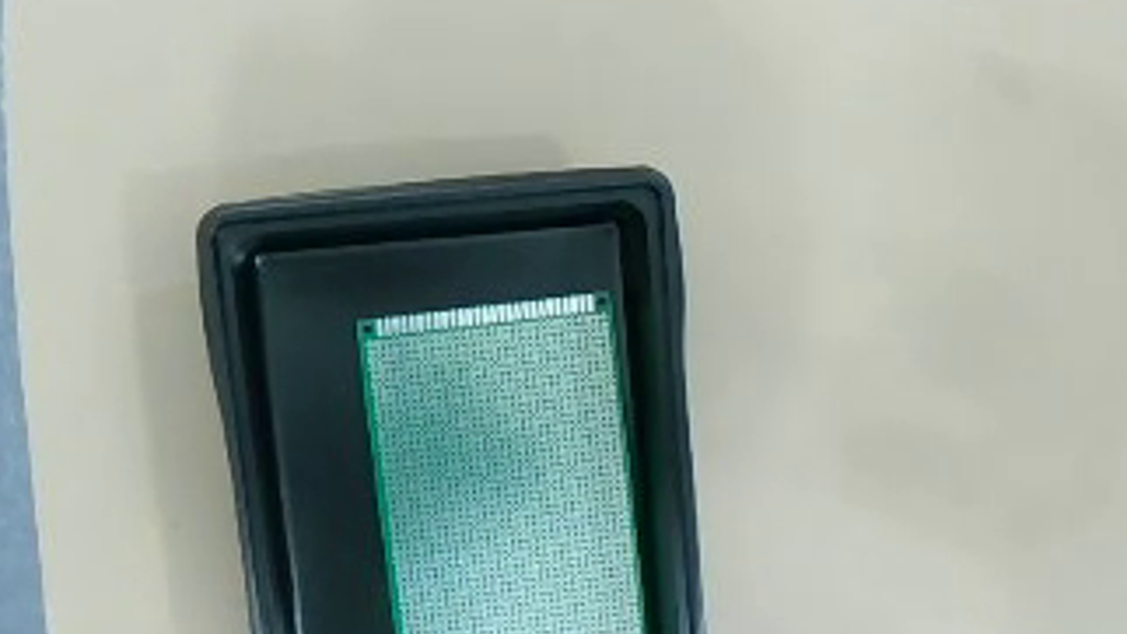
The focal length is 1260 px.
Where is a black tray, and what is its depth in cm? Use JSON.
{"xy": [302, 274], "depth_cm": 38.3}
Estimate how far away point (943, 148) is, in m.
0.401
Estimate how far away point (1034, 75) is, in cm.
40.1
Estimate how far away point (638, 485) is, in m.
0.394
